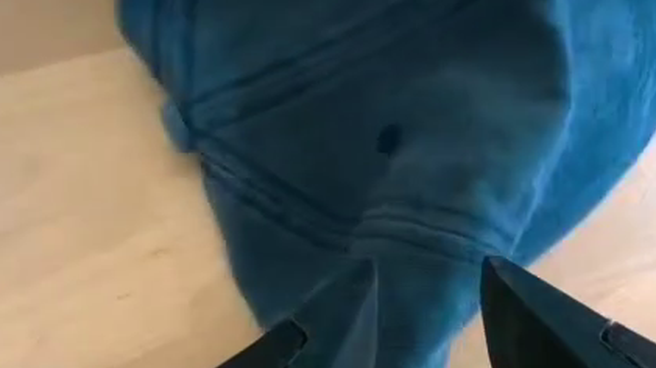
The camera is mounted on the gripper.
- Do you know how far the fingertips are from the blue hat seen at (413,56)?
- Estimated at 75 millimetres.
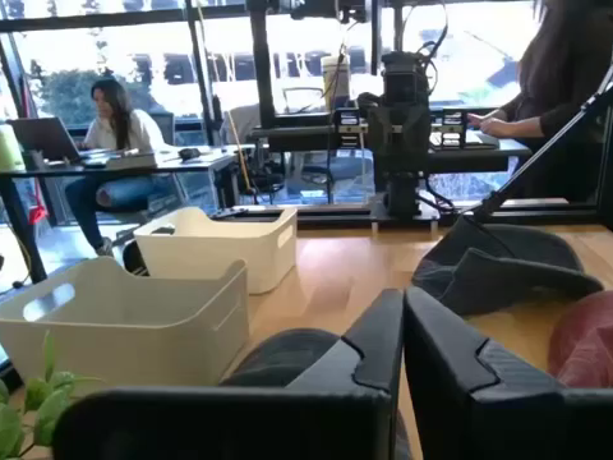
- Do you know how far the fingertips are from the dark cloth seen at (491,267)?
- Estimated at 374 millimetres.
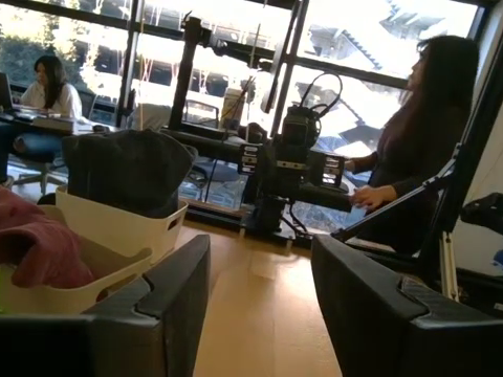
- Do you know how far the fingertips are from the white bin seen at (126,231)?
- Estimated at 447 millimetres.
